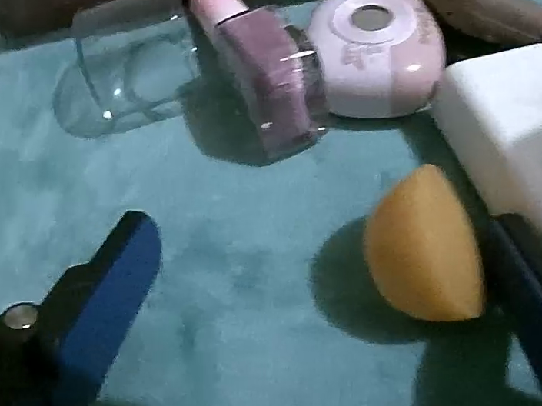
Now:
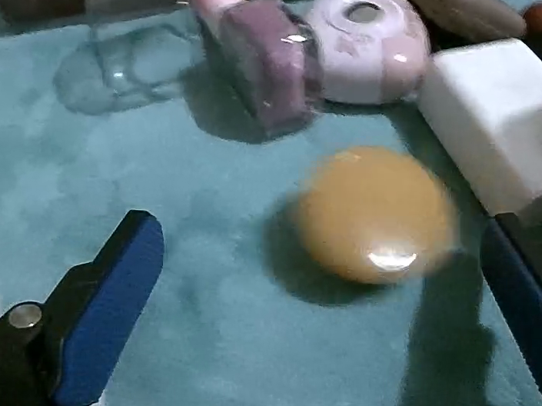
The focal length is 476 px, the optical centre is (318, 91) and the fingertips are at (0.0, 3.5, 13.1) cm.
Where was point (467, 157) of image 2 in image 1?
[483, 174]
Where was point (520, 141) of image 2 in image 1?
[540, 160]
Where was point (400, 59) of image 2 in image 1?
[412, 69]
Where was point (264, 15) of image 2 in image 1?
[262, 28]
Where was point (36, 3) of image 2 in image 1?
[31, 18]
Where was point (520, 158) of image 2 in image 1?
[541, 178]
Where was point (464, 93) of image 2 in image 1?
[481, 106]
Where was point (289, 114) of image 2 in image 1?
[293, 134]
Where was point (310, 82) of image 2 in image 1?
[314, 98]
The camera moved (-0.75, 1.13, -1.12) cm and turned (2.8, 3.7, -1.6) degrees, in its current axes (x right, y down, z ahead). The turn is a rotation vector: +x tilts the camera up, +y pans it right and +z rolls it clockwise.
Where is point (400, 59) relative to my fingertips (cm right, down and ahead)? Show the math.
In image 1: (412, 69)
Lens distortion: small
Without the rotation = (412, 69) rotated by (-2.8, -3.7, 1.6) degrees = (381, 95)
Disparity in y = 95 - 59 = 36 px
Pixels from centre = 95 - 91 = 4 px
Depth = (focal length * move down - pixels from centre * move ahead) / disparity = (476 * 1.13 - 4 * (-1.12)) / 36 = (537.88 - (-4.48)) / 36 = 542.36 / 36 = 15.1 cm
Right of the camera = (x - centre x) * depth / focal length = (400 - 318) * 15.1 / 476 = 2.6 cm
Down from the camera = (y - centre y) * depth / focal length = (59 - 91) * 15.1 / 476 = -1.0 cm
From the fingertips = (right, down, depth) - fingertips = (2.6, -1.0, 15.1) - (0.0, 3.5, 13.1) = (2.6, -4.5, 2.0) cm
Would the fingertips close on that exact spot? no
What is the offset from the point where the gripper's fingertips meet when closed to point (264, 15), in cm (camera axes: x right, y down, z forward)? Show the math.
In image 1: (262, 28)
Lens distortion: small
Without the rotation = (262, 28) rotated by (-2.8, -3.7, 1.6) degrees = (232, 49)
Disparity in y = 49 - 15 = 34 px
Pixels from centre = 49 - 91 = -42 px
Depth = (focal length * move down - pixels from centre * move ahead) / disparity = (476 * 1.13 - (-42) * (-1.12)) / 34 = (537.88 - 47.04) / 34 = 490.84 / 34 = 14.4 cm
Right of the camera = (x - centre x) * depth / focal length = (264 - 318) * 14.4 / 476 = -1.6 cm
Down from the camera = (y - centre y) * depth / focal length = (15 - 91) * 14.4 / 476 = -2.3 cm
From the fingertips = (right, down, depth) - fingertips = (-1.6, -2.3, 14.4) - (0.0, 3.5, 13.1) = (-1.6, -5.8, 1.3) cm
Would the fingertips close on that exact spot? no
